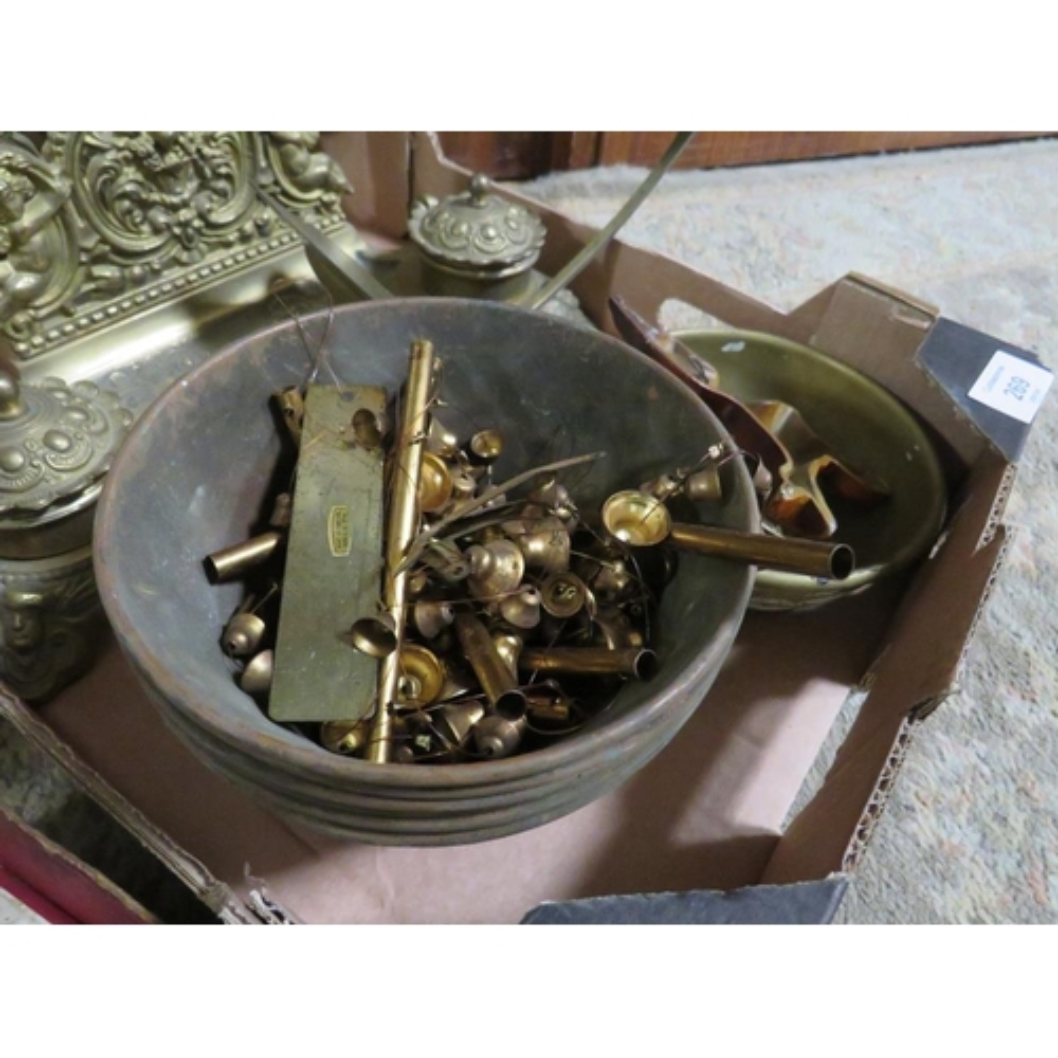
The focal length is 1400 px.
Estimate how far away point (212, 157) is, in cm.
73.0
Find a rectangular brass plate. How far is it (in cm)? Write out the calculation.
Pixel: (329, 563)
Endpoints: (316, 720), (345, 386)
Span in pixels = sqrt((345 - 316)**2 + (720 - 386)**2) = 335 px
Real span ~ 13.4 cm
Depth = focal length * real span / span in pixels = 1400 * 13.4 / 335 = 56.0 cm
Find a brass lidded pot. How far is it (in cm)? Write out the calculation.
Pixel: (477, 244)
Endpoints: (409, 223), (534, 261)
Span in pixels = sqrt((534 - 409)**2 + (261 - 223)**2) = 131 px
Real span ~ 7.1 cm
Depth = focal length * real span / span in pixels = 1400 * 7.1 / 131 = 75.9 cm
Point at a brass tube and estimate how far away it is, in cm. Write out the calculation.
Pixel: (400, 532)
Endpoints: (379, 760), (422, 341)
Span in pixels = sqrt((422 - 379)**2 + (760 - 341)**2) = 421 px
Real span ~ 17.3 cm
Depth = focal length * real span / span in pixels = 1400 * 17.3 / 421 = 57.5 cm
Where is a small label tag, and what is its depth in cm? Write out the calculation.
Pixel: (1012, 386)
Endpoints: (976, 381), (1046, 392)
Span in pixels = sqrt((1046 - 976)**2 + (392 - 381)**2) = 71 px
Real span ~ 3.3 cm
Depth = focal length * real span / span in pixels = 1400 * 3.3 / 71 = 65.1 cm
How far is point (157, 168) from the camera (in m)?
0.705
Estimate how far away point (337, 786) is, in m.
0.474
